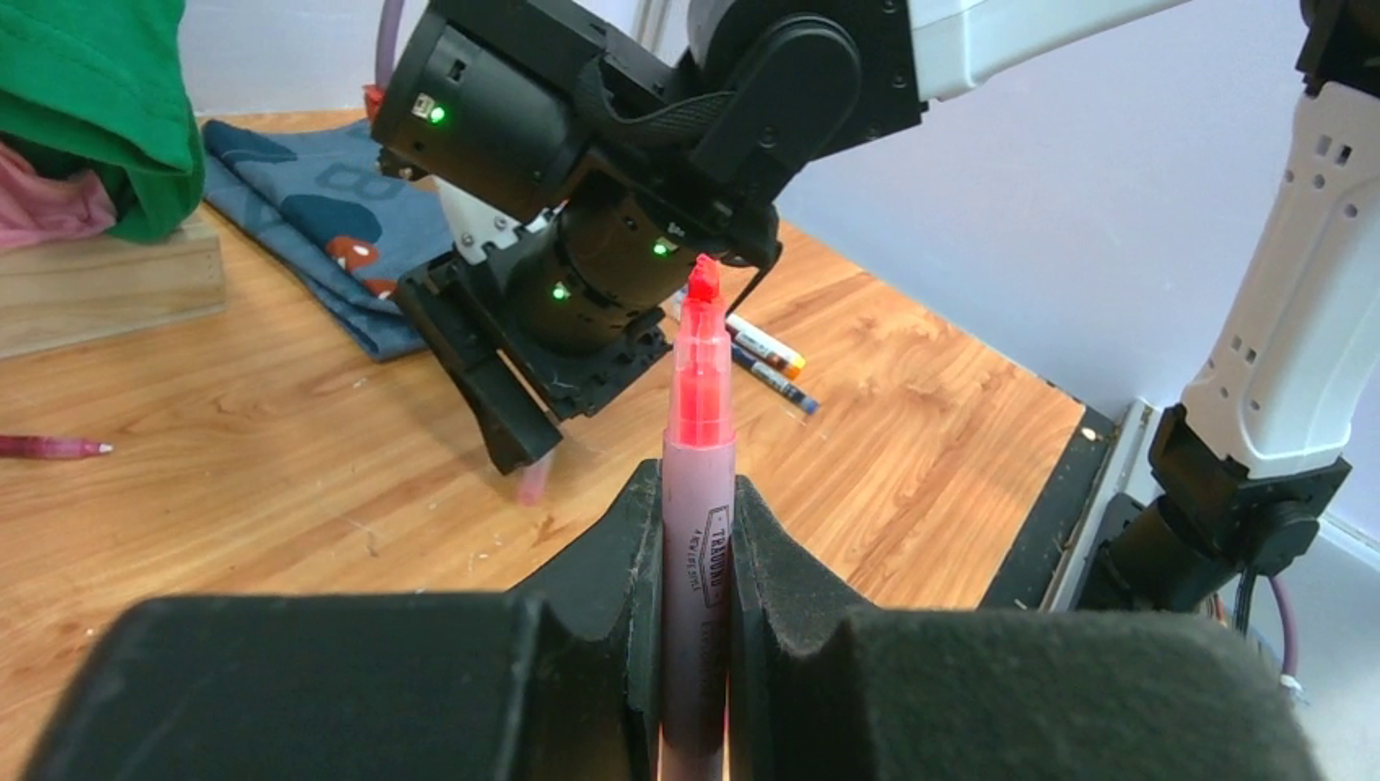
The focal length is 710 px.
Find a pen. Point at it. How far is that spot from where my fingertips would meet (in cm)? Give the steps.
Where the fingertips would meet: pixel (699, 485), depth ≈ 14.9 cm
Pen: pixel (697, 448), depth ≈ 10.0 cm
Forward = object depth − fingertip depth = 10.0 − 14.9 = -4.9 cm
Right of the fingertips ≈ 0.0 cm
Down from the fingertips ≈ -1.1 cm
Straight-line distance = √(forward² + right² + down²) = √((-4.9)² + 0.0² + (-1.1)²) = 5.0 cm
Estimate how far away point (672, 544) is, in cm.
10.3
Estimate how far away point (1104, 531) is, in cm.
51.9
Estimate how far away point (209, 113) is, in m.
0.589
